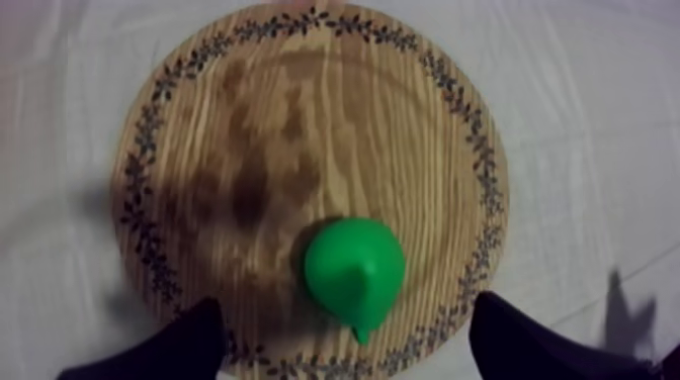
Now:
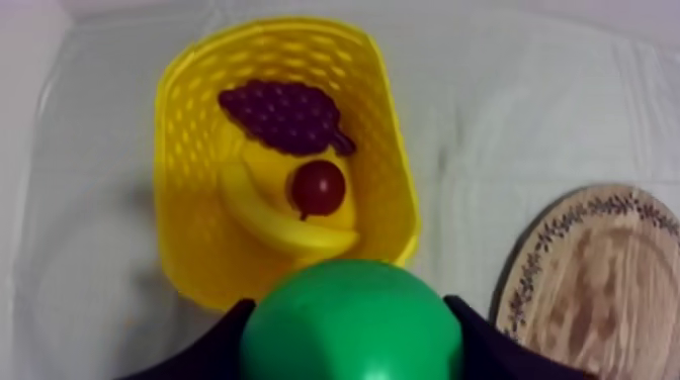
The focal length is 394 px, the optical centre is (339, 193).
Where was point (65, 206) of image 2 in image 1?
out of view
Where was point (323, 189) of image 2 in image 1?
out of view
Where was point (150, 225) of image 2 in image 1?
out of view
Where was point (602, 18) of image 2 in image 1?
out of view
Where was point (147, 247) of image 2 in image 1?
out of view
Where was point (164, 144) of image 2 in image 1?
out of view
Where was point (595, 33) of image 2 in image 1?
out of view
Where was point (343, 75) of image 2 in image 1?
out of view
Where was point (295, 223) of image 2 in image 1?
out of view
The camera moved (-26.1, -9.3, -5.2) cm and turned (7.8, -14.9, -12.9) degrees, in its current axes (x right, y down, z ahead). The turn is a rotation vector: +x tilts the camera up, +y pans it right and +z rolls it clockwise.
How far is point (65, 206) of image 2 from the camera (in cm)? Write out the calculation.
In image 1: out of view, so can't triangulate
Depth ≈ 39.7 cm
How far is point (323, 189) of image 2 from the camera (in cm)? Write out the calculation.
In image 1: out of view, so can't triangulate
Depth ≈ 35.9 cm
